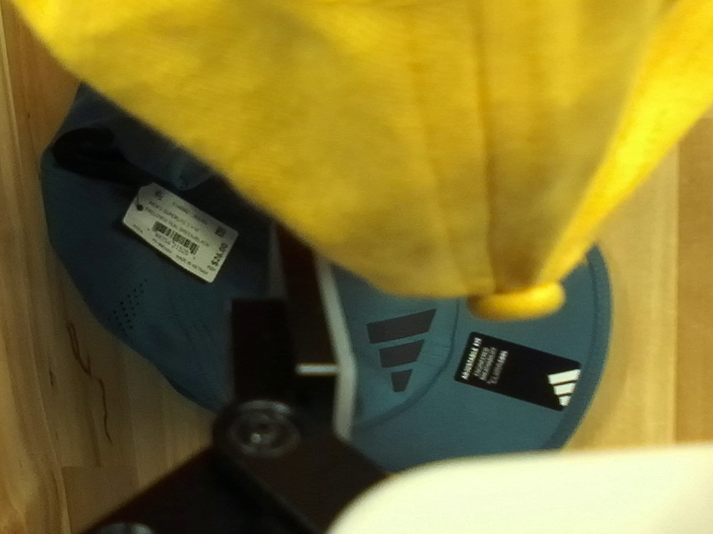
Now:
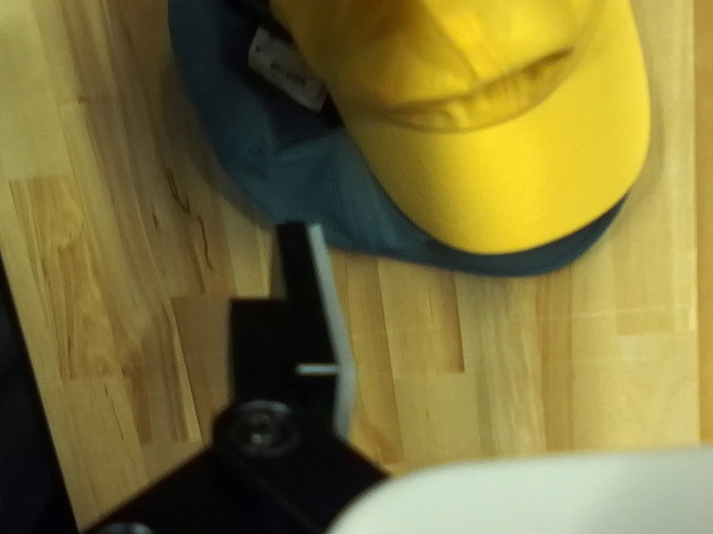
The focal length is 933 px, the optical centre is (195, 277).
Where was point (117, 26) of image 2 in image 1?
[28, 160]
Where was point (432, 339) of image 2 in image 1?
out of view
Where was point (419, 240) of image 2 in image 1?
hidden
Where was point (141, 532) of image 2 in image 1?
on the gripper
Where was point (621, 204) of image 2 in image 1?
[579, 432]
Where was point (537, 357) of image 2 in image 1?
out of view
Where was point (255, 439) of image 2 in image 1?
on the gripper
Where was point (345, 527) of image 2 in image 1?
on the gripper
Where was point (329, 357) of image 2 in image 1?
on the gripper
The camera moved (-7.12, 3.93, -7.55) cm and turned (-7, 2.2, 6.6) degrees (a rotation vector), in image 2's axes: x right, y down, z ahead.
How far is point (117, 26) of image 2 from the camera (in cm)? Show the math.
Same point in image 1: (28, 160)
Lens distortion: small
With the camera's turn undone = (28, 160) rotated by (7, -2.2, -6.6) degrees = (-33, 64)
Shift in x = -33 − 117 = -150 px
Pixels from centre = -33 − 195 = -228 px
Depth = (focal length × move right − pixels from centre × move ahead) / shift = (933 × (-7.12) − (-228) × (-7.55)) / (-150) = (-6642.96 − 1721.4) / (-150) = -8364.36 / (-150) = 55.8 cm
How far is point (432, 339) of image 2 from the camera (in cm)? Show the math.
Same point in image 1: out of view, so can't triangulate
Estimated depth ≈ 59.4 cm
